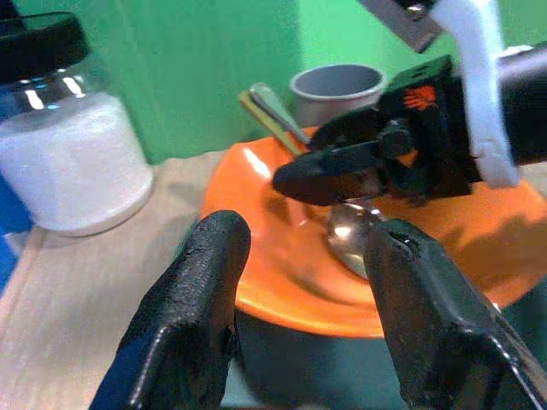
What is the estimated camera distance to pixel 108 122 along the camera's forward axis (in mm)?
286

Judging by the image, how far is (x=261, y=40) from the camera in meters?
0.34

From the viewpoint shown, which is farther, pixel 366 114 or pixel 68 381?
pixel 68 381

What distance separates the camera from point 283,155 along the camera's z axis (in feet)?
0.86

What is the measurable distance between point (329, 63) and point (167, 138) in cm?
19.3

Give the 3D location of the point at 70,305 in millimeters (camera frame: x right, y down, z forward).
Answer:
(-152, 75, 256)

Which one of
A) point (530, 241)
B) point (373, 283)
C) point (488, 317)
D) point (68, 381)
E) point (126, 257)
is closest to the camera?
point (488, 317)

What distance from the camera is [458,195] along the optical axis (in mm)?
153

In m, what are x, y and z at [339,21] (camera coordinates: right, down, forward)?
(0.062, -0.184, 0.352)

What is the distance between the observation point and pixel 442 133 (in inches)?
5.37

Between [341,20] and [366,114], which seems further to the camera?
[341,20]

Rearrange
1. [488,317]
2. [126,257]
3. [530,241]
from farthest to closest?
[126,257], [530,241], [488,317]

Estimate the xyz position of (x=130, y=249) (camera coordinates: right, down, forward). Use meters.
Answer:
(-0.123, 0.038, 0.292)

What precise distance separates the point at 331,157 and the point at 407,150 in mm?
36

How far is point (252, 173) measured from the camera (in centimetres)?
26.1

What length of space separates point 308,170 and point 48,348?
21.0cm

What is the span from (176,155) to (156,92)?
0.07 m

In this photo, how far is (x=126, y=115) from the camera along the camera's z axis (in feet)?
1.03

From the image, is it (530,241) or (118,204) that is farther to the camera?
(118,204)

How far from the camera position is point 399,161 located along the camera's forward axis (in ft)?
0.49

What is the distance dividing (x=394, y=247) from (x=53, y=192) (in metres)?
0.28

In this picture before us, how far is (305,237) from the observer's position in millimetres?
250

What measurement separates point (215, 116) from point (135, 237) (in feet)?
0.51
